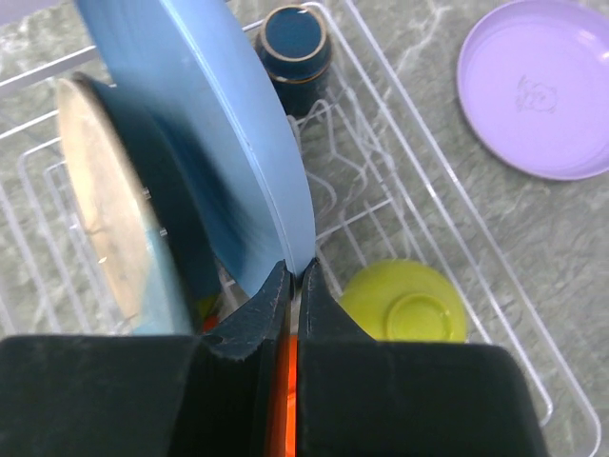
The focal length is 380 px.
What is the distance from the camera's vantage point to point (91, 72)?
386 mm

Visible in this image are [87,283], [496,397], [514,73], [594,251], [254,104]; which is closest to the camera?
[496,397]

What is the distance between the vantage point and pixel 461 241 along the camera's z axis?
371 millimetres

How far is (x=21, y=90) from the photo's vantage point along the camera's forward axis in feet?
1.25

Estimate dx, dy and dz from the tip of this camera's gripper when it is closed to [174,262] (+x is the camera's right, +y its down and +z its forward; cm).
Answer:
(-6.0, -0.2, 2.9)

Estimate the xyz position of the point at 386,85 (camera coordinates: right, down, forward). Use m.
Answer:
(0.079, -0.150, 0.396)

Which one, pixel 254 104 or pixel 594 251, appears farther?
pixel 594 251

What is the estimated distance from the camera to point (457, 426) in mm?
29

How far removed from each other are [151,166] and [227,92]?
8.8 centimetres

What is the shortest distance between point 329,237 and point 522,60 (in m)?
0.29

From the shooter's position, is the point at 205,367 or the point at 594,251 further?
the point at 594,251

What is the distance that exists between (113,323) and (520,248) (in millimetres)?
399

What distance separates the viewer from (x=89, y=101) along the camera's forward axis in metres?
0.18

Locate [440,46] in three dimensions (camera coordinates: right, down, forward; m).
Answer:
(0.140, -0.197, 0.407)

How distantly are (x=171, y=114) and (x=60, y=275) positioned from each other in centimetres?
26.1

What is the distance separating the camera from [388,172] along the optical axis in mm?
380

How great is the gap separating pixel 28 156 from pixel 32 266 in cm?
11.0

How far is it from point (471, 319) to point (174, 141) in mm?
308

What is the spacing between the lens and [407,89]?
39.6cm

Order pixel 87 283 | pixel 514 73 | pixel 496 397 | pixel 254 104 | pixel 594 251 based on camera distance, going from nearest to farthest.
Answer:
pixel 496 397 → pixel 254 104 → pixel 87 283 → pixel 594 251 → pixel 514 73

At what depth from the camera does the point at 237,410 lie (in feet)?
0.18

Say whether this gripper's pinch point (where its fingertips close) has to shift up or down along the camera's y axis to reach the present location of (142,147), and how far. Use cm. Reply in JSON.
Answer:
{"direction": "up", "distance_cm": 5.6}

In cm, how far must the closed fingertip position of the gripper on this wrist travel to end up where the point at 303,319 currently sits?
5.9

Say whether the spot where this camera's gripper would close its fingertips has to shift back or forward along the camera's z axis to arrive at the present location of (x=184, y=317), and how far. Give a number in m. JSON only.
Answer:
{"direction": "forward", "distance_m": 0.037}

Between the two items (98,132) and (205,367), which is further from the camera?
(98,132)

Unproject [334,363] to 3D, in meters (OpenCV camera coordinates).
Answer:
(0.002, 0.012, 0.032)

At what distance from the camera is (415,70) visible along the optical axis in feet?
1.31
